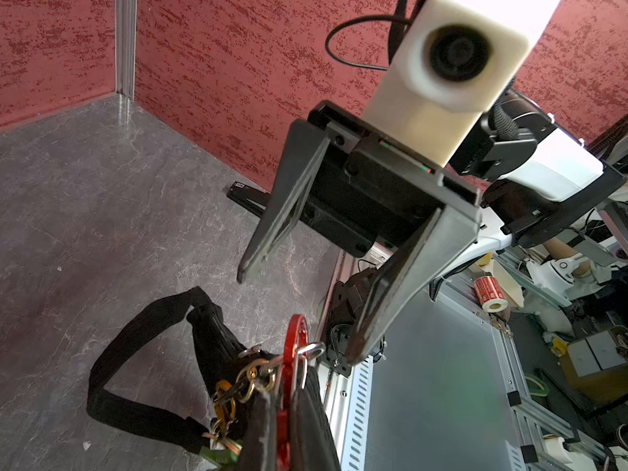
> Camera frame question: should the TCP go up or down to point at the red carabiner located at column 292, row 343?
Head up to aim at the red carabiner located at column 292, row 343.
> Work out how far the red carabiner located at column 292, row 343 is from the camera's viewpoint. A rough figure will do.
Maybe 10 cm.
